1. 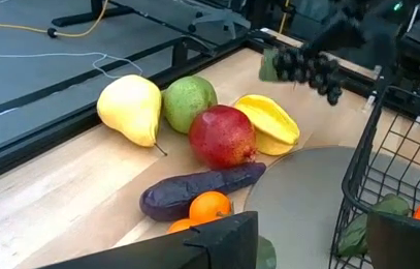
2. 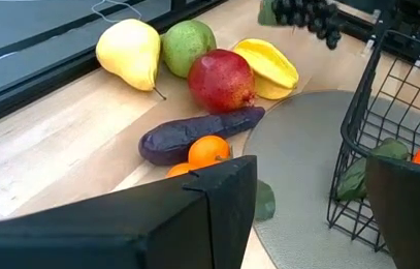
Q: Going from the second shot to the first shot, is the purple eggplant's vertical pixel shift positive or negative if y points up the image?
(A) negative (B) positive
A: A
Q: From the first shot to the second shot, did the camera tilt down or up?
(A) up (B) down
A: B
